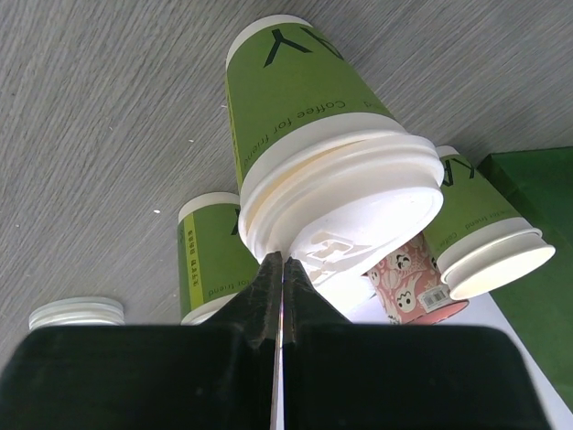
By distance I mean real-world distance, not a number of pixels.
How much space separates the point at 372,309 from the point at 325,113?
2.153ft

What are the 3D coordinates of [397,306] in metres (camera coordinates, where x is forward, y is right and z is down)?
(0.378, 0.118, 0.097)

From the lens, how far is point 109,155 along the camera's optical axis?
0.767ft

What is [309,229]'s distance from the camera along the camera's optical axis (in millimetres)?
133

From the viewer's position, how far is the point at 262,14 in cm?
18.8

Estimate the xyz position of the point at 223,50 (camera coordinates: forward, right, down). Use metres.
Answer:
(0.198, -0.035, -0.091)

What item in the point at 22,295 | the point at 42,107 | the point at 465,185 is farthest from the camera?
the point at 22,295

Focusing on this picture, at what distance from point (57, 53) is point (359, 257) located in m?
0.177

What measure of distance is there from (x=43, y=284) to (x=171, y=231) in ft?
0.438

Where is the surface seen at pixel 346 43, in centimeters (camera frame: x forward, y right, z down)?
(21.7, 3.7, -10.5)

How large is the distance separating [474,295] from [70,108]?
34.4cm

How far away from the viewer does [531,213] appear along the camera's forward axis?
1.135ft

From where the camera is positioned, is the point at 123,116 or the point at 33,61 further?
the point at 123,116

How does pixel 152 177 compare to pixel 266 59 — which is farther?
pixel 152 177

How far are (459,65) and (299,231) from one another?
0.697ft

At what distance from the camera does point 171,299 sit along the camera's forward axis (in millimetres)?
442

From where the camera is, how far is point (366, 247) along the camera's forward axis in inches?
6.61

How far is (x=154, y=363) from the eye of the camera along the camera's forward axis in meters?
0.032

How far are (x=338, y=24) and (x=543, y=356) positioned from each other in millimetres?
374

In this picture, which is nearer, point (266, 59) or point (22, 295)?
point (266, 59)

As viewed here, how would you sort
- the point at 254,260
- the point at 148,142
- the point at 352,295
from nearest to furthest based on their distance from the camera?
the point at 148,142 → the point at 254,260 → the point at 352,295

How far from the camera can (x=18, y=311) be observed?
358mm

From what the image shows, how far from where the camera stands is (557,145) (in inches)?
16.28
